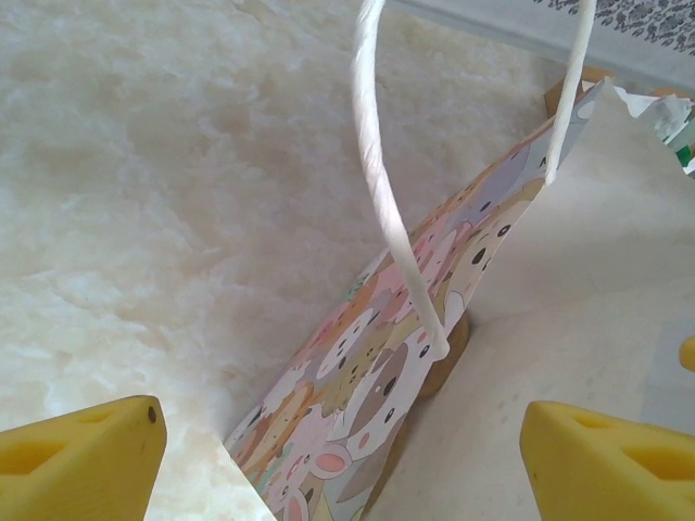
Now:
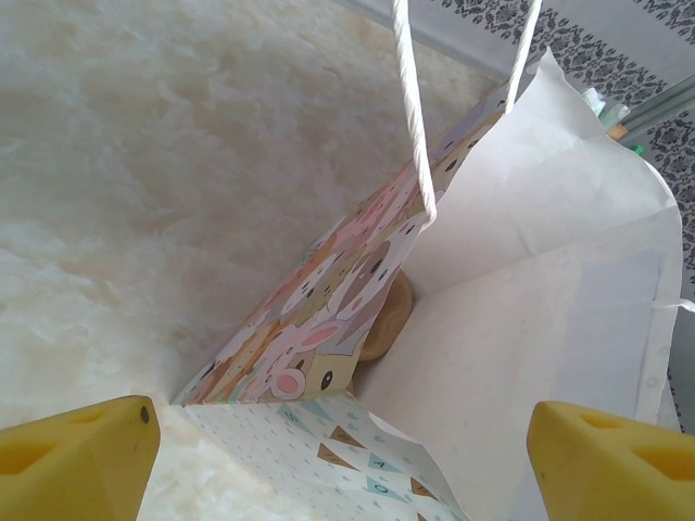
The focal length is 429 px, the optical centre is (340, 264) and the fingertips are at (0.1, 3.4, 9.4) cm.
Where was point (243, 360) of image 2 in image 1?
[278, 429]
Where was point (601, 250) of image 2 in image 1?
[685, 300]
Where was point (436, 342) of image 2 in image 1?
[491, 386]
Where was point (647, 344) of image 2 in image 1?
out of view
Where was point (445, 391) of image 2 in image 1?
[499, 451]
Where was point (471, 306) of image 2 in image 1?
[531, 348]
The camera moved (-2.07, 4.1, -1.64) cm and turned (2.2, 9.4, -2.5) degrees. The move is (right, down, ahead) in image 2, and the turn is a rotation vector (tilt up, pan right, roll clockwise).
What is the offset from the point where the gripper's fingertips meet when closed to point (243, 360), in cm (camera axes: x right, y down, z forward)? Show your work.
Match in image 1: (278, 429)
Lens distortion: small
Without the rotation = (278, 429) rotated by (-2.2, -9.4, 2.5) degrees = (194, 451)
Disparity in y = 451 − 360 = 91 px
Pixels from centre = 451 − 264 = 187 px
Depth = (focal length × move down − pixels from centre × move ahead) ÷ disparity = (429 × 4.1 − 187 × (-1.64)) ÷ 91 = (1758.9 − (-306.68)) ÷ 91 = 2065.58 ÷ 91 = 22.7 cm
Right of the camera = (x − centre x) × depth ÷ focal length = (243 − 340) × 22.7 ÷ 429 = -5.1 cm
Down from the camera = (y − centre y) × depth ÷ focal length = (360 − 264) × 22.7 ÷ 429 = 5.1 cm
From the fingertips = (right, down, depth) − fingertips = (-5.1, 5.1, 22.7) − (0.1, 3.4, 9.4) = (-5.2, 1.7, 13.3) cm
If I closed now, would that point be between the fingertips? no
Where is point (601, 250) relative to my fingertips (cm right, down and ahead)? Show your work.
Match in image 1: (685, 300)
Lens distortion: small
Without the rotation = (685, 300) rotated by (-2.2, -9.4, 2.5) degrees = (581, 324)
Disparity in y = 324 − 250 = 74 px
Pixels from centre = 324 − 264 = 60 px
Depth = (focal length × move down − pixels from centre × move ahead) ÷ disparity = (429 × 4.1 − 60 × (-1.64)) ÷ 74 = (1758.9 − (-98.4)) ÷ 74 = 1857.3 ÷ 74 = 25.1 cm
Right of the camera ≈ 15.5 cm
Down from the camera ≈ -0.8 cm
From the fingertips = (right, down, depth) − fingertips = (15.5, -0.8, 25.1) − (0.1, 3.4, 9.4) = (15.4, -4.2, 15.7) cm
If I closed now, would that point be between the fingertips? no
